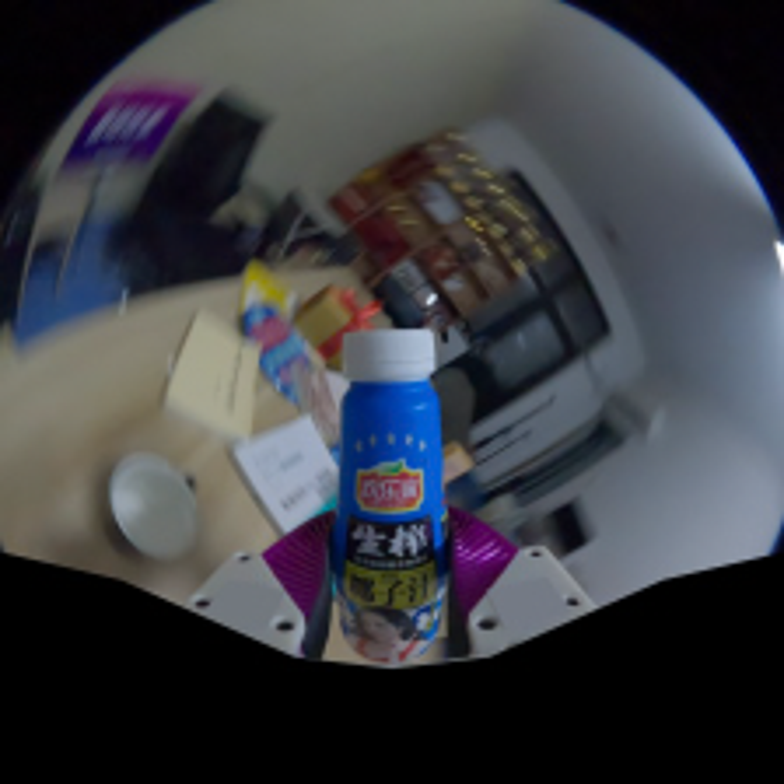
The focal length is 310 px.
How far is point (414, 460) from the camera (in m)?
0.110
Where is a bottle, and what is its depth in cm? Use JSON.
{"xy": [386, 547], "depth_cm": 10.6}
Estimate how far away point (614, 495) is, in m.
2.257
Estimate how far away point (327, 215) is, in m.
2.411
